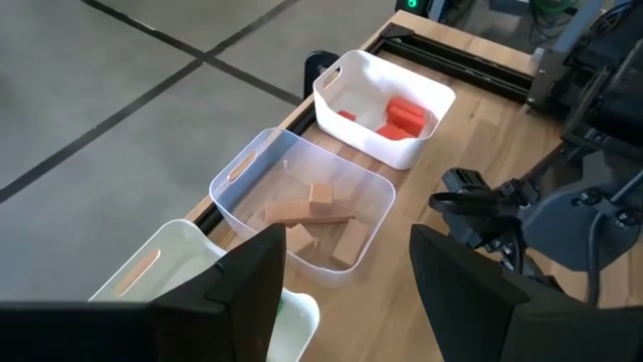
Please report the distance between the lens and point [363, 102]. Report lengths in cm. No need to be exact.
61 cm
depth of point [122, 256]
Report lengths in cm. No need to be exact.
131 cm
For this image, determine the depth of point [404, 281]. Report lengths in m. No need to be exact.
0.41 m
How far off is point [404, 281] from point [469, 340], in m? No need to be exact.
0.36 m
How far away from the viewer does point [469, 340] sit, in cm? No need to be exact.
7 cm
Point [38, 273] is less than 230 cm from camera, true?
yes
